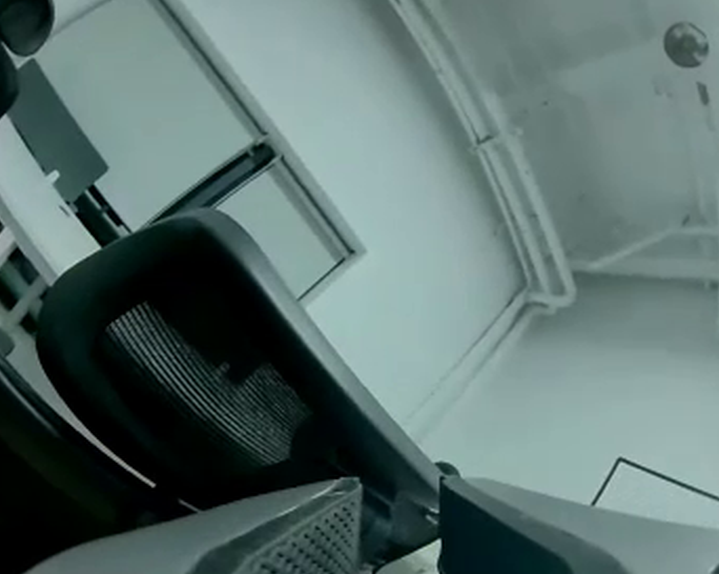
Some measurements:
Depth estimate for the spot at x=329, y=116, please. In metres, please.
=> 1.67 m
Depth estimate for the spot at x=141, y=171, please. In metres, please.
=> 1.43 m
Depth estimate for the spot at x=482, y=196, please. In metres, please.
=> 2.17 m
